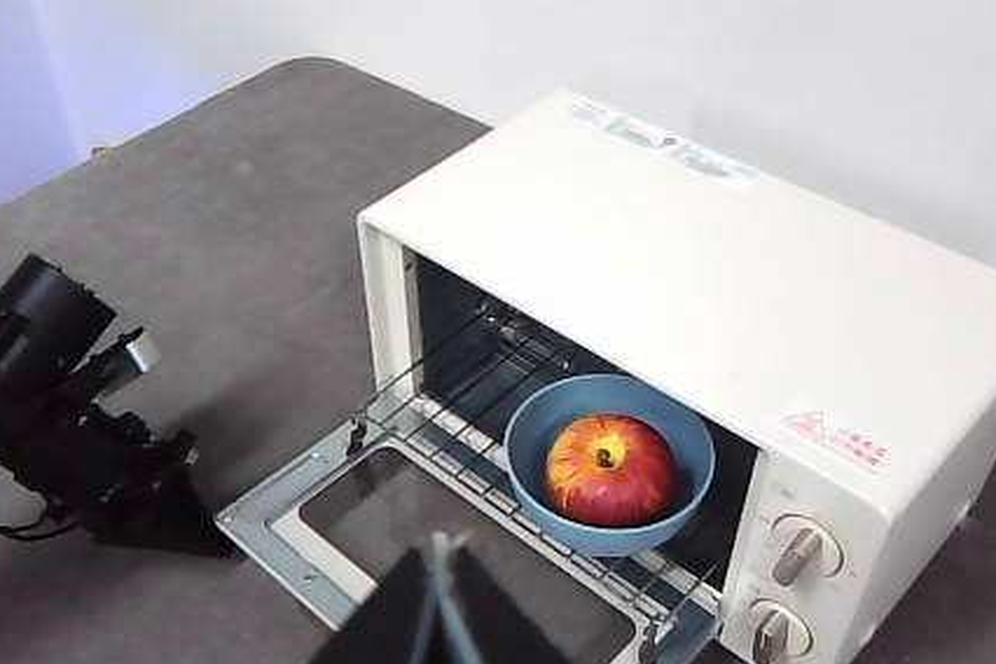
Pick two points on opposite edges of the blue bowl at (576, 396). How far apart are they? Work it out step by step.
Physical size ≈ 11.5 cm
Edges: (516, 416), (693, 511)
Apparent size = sqrt((693 - 516)^2 + (511 - 416)^2) = 201 px
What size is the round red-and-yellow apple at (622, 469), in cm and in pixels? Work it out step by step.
Physical size ≈ 7.2 cm
Edges: (545, 469), (676, 469)
Apparent size = 676 - 545 = 131 px
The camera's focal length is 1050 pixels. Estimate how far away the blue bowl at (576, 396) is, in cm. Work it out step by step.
Distance = focal length * physical size / apparent size = 1050 * 11.5 / 201 = 60.1 cm
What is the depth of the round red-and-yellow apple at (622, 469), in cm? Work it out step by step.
Distance = focal length * physical size / apparent size = 1050 * 7.2 / 131 = 57.7 cm
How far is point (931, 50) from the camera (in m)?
0.760
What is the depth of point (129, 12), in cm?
137.3
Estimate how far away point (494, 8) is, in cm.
100.6
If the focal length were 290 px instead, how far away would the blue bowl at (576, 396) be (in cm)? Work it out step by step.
Distance = focal length * physical size / apparent size = 290 * 11.5 / 201 = 16.6 cm
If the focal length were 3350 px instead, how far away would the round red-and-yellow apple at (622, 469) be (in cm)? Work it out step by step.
Distance = focal length * physical size / apparent size = 3350 * 7.2 / 131 = 184.1 cm
